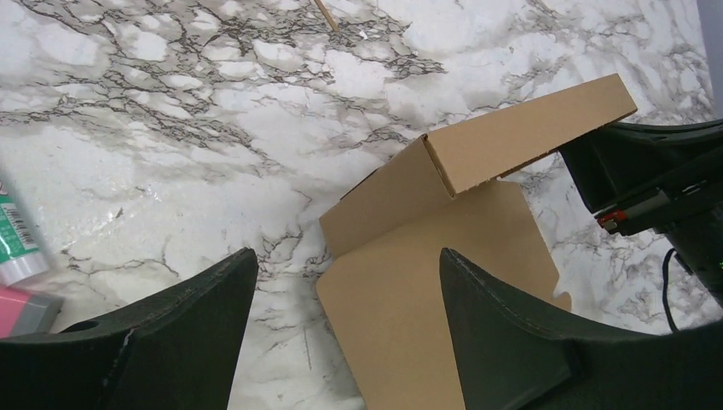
To avoid the box located at column 430, row 204, does the gripper go right or left?
Answer:
Left
To get to the box located at column 430, row 204, what vertical direction in the photo does the small wooden stick located at column 330, row 19 need to move in?
Answer:
Down
Alignment check: must the small wooden stick located at column 330, row 19 move left or right in the picture to be in line with the fixed gripper?
Answer:
Right
Hey, can you tell me whether the box located at column 430, row 204 is closer to the camera or farther from it than the small wooden stick located at column 330, row 19?
Answer:
Closer
